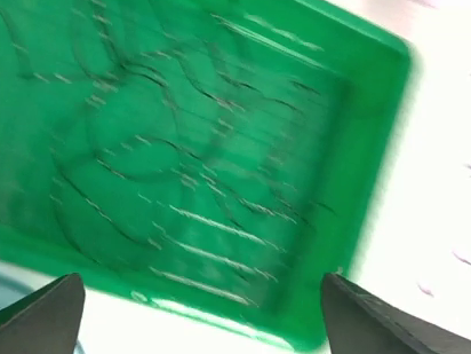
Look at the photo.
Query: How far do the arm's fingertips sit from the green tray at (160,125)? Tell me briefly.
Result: Distance from the fingertips to the green tray: 23.2 cm.
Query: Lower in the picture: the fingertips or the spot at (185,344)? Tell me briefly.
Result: The spot at (185,344) is lower in the picture.
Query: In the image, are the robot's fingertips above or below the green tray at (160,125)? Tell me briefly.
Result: In the image, the robot's fingertips are below the green tray at (160,125).
